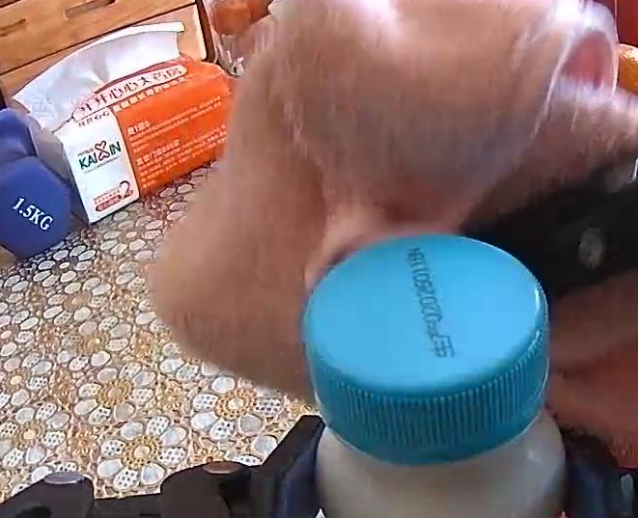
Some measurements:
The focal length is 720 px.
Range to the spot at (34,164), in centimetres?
Depth: 44.5 cm.
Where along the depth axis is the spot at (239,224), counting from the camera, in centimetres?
It's roughly 13.6 cm from the lens.
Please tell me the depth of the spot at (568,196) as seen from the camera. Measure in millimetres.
Roughly 115 mm.
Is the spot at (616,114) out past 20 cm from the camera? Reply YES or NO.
NO
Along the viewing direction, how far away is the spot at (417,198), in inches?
4.7 in from the camera.
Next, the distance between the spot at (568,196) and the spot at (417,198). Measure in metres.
0.025 m
